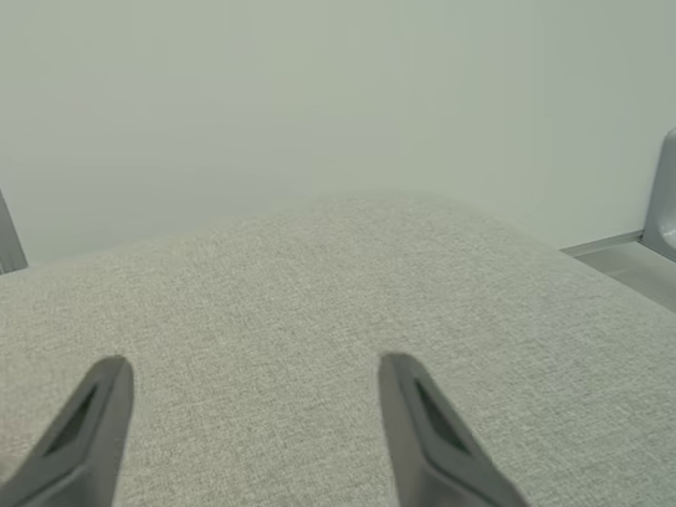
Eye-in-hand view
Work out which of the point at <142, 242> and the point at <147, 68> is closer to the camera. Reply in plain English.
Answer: The point at <142, 242> is closest.
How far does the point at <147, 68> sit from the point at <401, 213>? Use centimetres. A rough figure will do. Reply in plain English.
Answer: roughly 38 centimetres
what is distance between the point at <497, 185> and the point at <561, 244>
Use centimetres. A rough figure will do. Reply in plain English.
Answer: Roughly 18 centimetres in a straight line.
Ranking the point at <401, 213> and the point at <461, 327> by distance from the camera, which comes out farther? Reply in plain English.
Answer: My answer is the point at <401, 213>.
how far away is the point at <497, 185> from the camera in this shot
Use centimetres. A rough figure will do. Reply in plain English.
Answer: 96 centimetres or so.
